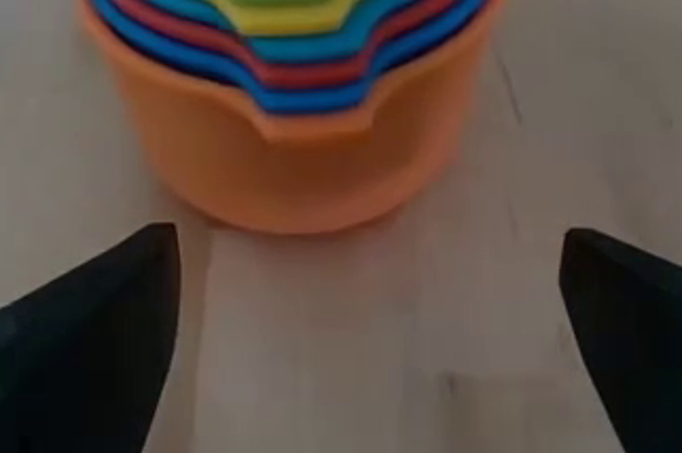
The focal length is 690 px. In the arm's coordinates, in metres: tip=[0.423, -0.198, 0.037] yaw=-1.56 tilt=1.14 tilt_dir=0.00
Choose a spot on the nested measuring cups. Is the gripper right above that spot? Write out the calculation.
Nested measuring cups: pixel (286, 11)
Spot straight below the gripper: (372, 367)
Offset right in the image ≈ -0.016 m
Offset up in the image ≈ 0.022 m
Image right, in the arm's axes = (cos(yaw), sin(yaw)) = (cos(-1.56), sin(-1.56)) = (0.011, -1.000)
Image up, in the arm's axes = (-sin(yaw), cos(yaw)) = (1.000, 0.011)
Move = offset right × image right + offset up × image up = -0.016 × (0.011, -1.000) + 0.022 × (1.000, 0.011) = (0.022, 0.016) m
New position = tip + move = (0.423, -0.198) + (0.022, 0.016) = (0.445, -0.182) m
Length of the move = √(0.022² + 0.016²) = 0.027 m
Lined up (within 0.02 m)? 0.027 ≥ 0.02, so no
